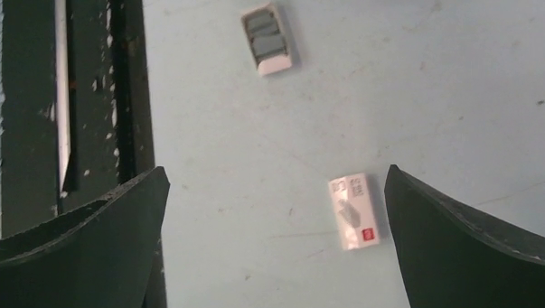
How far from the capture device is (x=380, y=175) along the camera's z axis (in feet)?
1.039

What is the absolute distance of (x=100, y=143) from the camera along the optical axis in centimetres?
36.1

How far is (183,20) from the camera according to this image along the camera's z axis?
1.203ft

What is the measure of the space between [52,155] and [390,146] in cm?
30.5

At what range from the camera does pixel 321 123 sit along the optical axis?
0.331 metres

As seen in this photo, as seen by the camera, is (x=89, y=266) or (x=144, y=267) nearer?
(x=89, y=266)

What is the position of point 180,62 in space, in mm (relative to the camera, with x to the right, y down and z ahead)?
(-86, -85, 361)

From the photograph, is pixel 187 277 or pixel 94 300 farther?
pixel 187 277

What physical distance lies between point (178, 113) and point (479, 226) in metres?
0.301

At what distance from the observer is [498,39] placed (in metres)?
0.314

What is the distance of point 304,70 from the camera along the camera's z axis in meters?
0.339

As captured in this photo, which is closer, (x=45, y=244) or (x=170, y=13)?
(x=45, y=244)

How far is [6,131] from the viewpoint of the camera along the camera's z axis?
0.376m

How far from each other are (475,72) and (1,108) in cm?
43.9

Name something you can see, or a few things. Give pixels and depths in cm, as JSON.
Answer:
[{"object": "printed box", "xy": [353, 212], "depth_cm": 29.6}]

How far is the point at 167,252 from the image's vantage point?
0.339m

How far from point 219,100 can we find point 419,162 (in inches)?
7.05

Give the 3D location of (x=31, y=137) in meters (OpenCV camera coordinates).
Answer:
(-0.229, -0.016, 0.371)
